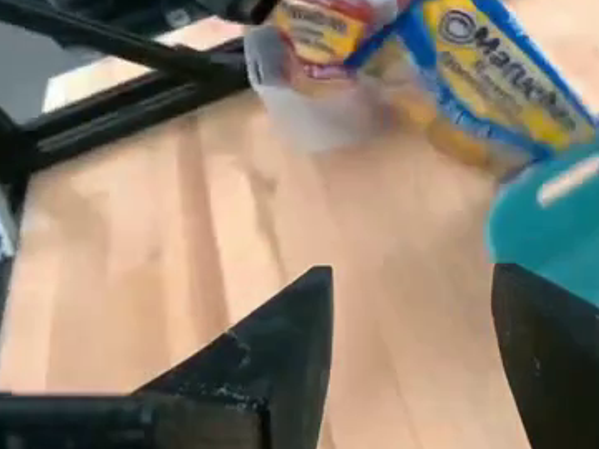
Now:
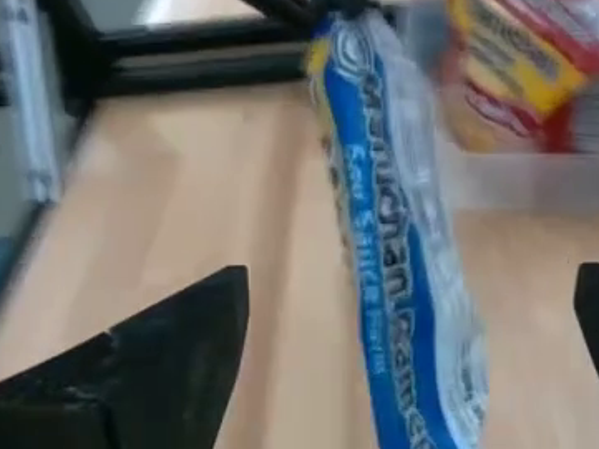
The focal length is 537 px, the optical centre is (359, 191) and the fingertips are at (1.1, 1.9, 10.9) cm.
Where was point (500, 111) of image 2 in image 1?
[325, 71]
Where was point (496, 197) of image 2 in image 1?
[344, 130]
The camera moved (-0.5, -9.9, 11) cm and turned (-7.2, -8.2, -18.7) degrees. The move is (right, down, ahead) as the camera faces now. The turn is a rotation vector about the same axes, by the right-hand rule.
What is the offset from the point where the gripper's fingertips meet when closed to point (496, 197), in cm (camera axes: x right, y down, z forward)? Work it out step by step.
Same point in image 1: (344, 130)
Lens distortion: small
Corrected for the turn = (344, 130) rotated by (7.2, 8.2, 18.7) degrees = (453, 72)
Parallax in y = 72 − 197 = -125 px
Pixels from centre = 72 − 191 = -119 px
Depth = (focal length × move down − pixels from centre × move ahead) / parallax = (537 × (-9.9) − (-119) × 11) / (-125) = (-5316.3 − (-1309)) / (-125) = -4007.3 / (-125) = 32.1 cm
Right of the camera = (x − centre x) × depth / focal length = (496 − 359) × 32.1 / 537 = 8.2 cm
Down from the camera = (y − centre y) × depth / focal length = (197 − 191) × 32.1 / 537 = 0.4 cm
Offset = (right, down, depth) − fingertips = (8.2, 0.4, 32.1) − (1.1, 1.9, 10.9) = (7.1, -1.5, 21.2) cm
Between the fingers? no
